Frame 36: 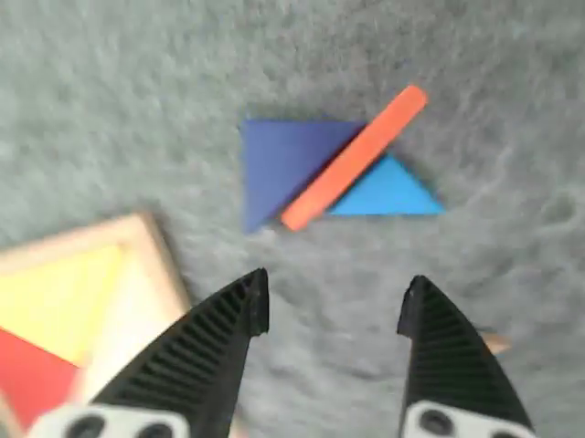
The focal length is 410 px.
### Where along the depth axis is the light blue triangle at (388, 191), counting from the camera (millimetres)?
168

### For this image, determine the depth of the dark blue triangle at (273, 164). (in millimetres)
171

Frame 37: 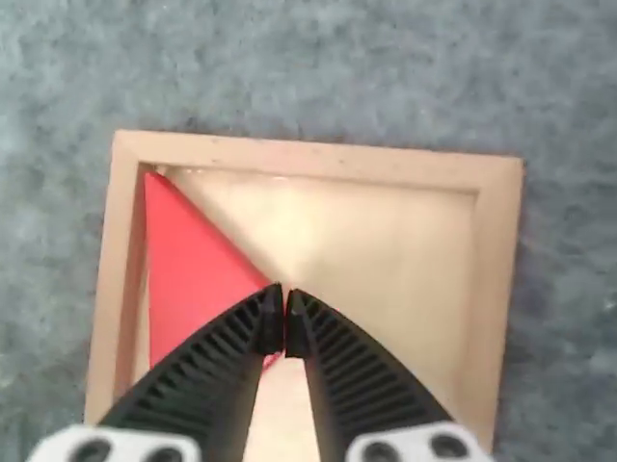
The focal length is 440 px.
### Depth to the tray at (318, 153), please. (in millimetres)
131

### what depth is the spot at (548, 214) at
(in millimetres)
120

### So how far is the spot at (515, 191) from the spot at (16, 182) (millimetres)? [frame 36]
224

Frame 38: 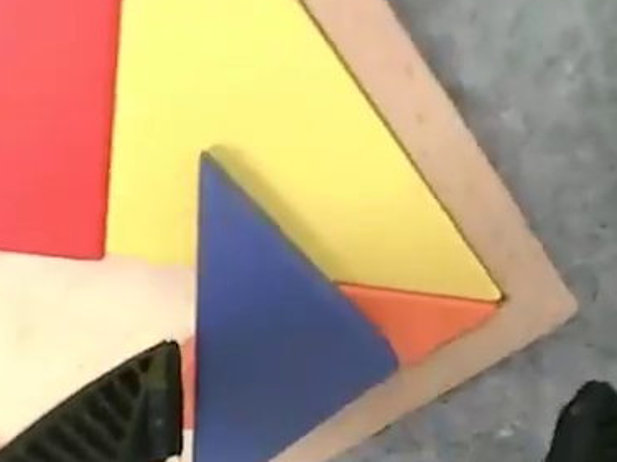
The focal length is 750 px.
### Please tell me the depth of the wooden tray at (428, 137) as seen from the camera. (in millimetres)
121

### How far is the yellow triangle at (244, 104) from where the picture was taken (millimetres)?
115

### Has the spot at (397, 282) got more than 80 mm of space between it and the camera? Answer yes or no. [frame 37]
Yes

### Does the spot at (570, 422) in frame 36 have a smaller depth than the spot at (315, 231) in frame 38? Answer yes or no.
No

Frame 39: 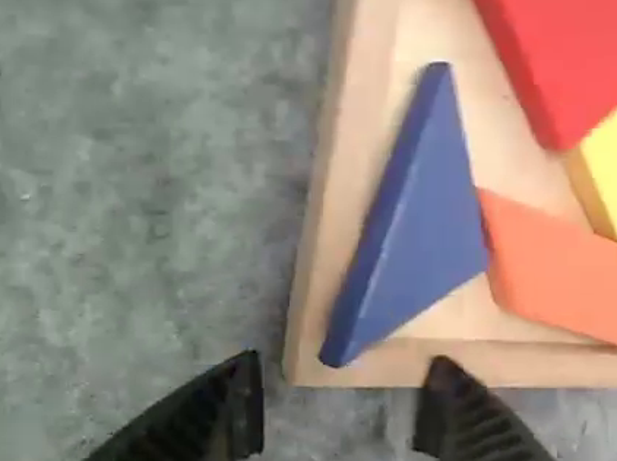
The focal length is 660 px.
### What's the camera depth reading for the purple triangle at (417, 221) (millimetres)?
149

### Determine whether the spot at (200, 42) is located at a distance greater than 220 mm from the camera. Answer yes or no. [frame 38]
No

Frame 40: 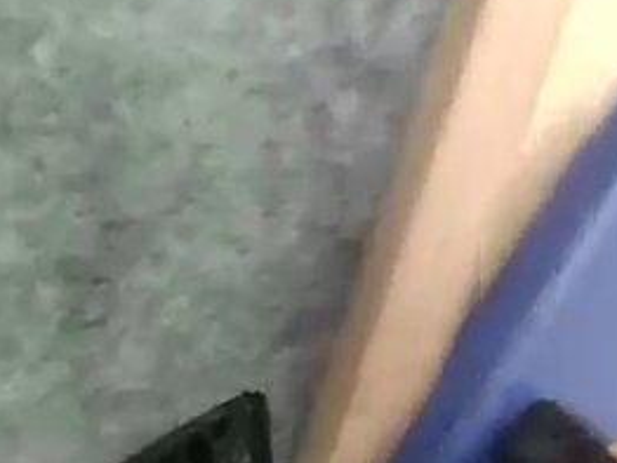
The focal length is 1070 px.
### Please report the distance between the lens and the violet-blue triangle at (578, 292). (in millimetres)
124

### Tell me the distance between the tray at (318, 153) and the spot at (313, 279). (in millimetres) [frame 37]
39

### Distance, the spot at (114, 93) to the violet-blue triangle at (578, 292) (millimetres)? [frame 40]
57

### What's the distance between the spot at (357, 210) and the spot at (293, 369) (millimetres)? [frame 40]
21

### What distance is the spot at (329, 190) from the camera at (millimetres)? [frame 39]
142

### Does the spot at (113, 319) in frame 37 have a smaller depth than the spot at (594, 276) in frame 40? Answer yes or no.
No

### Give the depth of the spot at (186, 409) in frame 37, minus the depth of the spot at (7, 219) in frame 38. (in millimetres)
-35

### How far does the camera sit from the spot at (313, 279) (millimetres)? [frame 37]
139

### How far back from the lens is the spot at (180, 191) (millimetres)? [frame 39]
139

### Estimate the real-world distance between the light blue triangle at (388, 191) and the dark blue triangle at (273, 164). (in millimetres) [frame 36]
48

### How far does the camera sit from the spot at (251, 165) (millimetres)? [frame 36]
172

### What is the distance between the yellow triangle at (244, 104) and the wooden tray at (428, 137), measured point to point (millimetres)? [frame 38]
29

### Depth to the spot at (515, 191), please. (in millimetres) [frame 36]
167

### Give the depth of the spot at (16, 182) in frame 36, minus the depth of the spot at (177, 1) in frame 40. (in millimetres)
89

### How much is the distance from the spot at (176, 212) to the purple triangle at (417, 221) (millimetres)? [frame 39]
53

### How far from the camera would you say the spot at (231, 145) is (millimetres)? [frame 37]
138

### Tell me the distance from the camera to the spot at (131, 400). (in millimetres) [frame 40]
124

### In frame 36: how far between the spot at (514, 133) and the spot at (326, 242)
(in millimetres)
86

